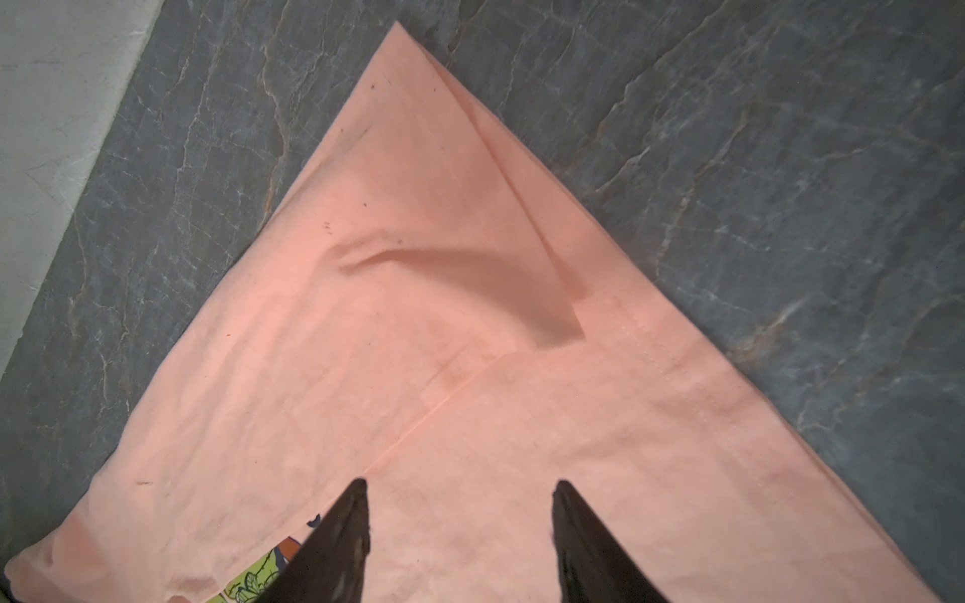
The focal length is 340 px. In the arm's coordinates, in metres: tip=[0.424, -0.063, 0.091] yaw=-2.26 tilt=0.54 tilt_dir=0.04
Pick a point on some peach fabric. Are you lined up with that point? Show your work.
Peach fabric: at (433, 340)
Going straight down, the gripper lands at: (515, 399)
Offset right in the image ~ -0.043 m
Offset up in the image ~ 0.025 m
Image right, in the arm's axes = (cos(yaw), sin(yaw)) = (cos(-2.26), sin(-2.26)) = (-0.636, -0.772)
Image up, in the arm's axes = (-sin(yaw), cos(yaw)) = (0.772, -0.636)
Move = offset right * image right + offset up * image up = -0.043 * (-0.636, -0.772) + 0.025 * (0.772, -0.636) = (0.047, 0.017) m
New position = tip + move = (0.424, -0.063) + (0.047, 0.017) = (0.471, -0.046) m
Length of the move = sqrt(0.047**2 + 0.017**2) = 0.050 m
Lined up (within 0.02 m)? 0.050 >= 0.02, so no
